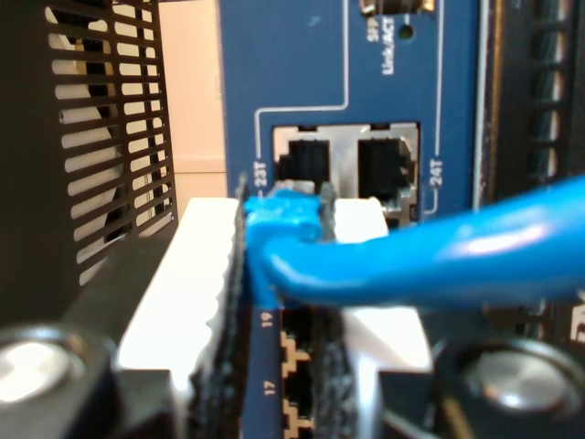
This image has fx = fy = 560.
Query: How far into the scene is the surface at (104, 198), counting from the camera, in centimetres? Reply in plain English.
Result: The distance from the camera to the surface at (104, 198) is 38.6 centimetres.
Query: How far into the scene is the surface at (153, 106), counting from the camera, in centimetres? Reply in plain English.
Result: The distance from the camera to the surface at (153, 106) is 47.5 centimetres.
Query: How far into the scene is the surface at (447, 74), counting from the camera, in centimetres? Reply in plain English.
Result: The distance from the camera to the surface at (447, 74) is 9.4 centimetres.
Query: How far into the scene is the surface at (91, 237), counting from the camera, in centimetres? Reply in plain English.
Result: The distance from the camera to the surface at (91, 237) is 37.1 centimetres.
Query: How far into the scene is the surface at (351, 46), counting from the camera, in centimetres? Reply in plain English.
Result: The distance from the camera to the surface at (351, 46) is 9.5 centimetres.
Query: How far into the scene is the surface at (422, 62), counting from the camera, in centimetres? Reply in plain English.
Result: The distance from the camera to the surface at (422, 62) is 9.4 centimetres.
